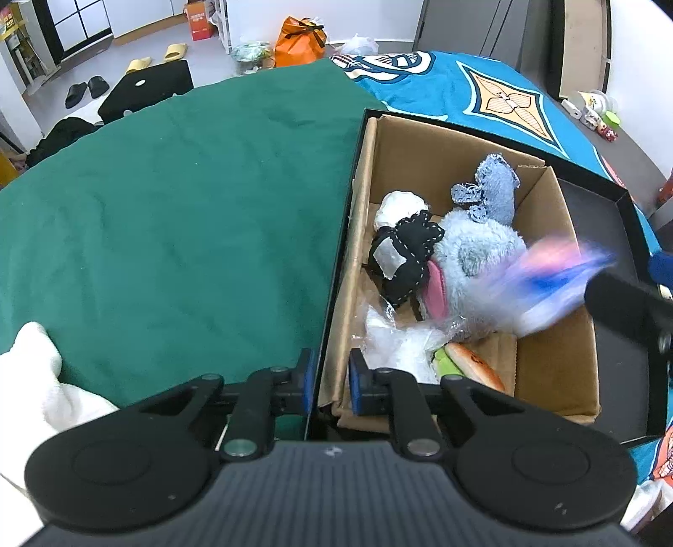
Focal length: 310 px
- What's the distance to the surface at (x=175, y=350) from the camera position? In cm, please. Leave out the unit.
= 22.4
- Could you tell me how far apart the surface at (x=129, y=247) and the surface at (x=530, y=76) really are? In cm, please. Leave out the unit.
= 84.8
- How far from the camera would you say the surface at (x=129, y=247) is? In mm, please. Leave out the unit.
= 263
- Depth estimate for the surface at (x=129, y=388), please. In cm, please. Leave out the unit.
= 20.6
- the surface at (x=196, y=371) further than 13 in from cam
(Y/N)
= N
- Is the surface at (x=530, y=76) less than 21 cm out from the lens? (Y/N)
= N
